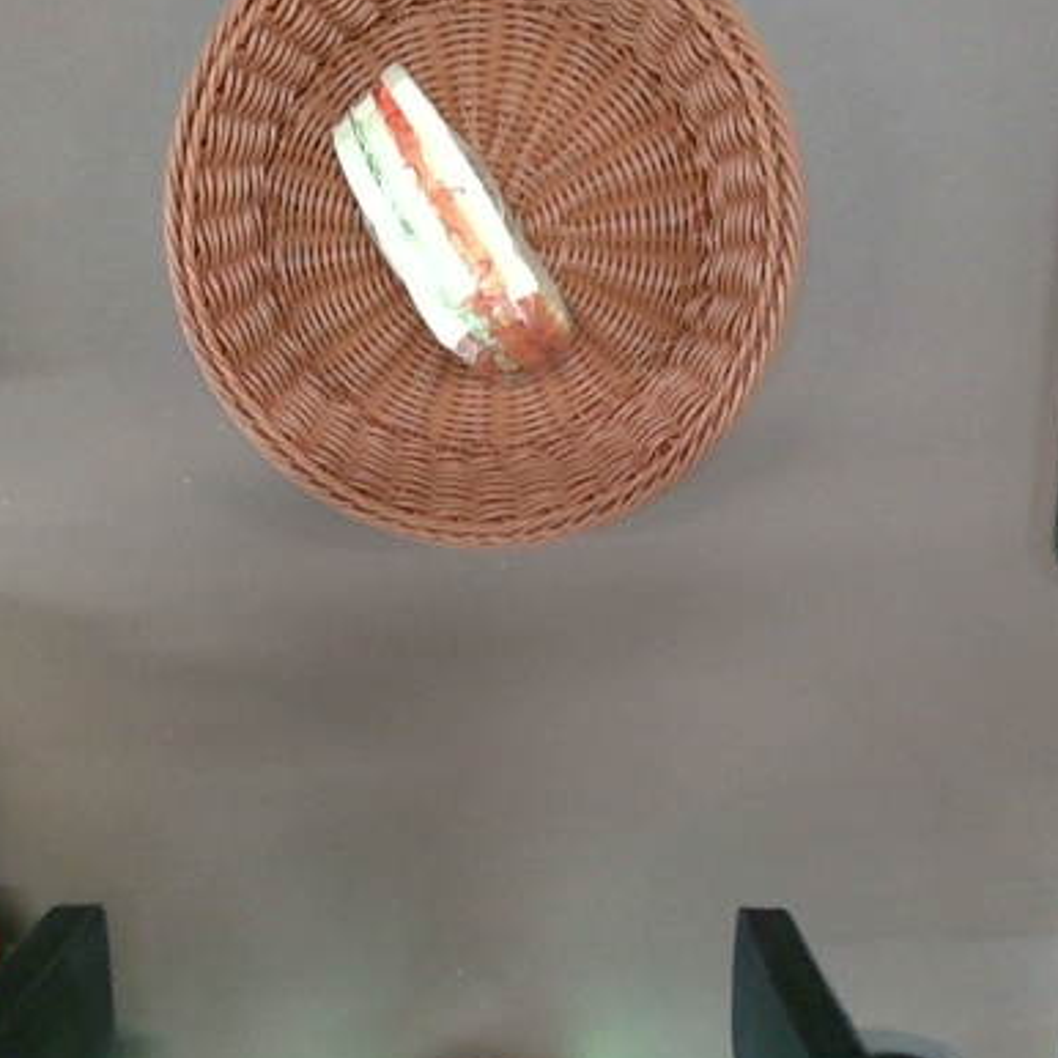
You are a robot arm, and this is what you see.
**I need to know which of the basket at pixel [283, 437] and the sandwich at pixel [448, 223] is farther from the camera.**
The basket

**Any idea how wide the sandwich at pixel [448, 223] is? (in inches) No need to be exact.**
2 inches

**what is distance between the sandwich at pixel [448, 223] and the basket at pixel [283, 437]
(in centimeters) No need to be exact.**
14 centimeters

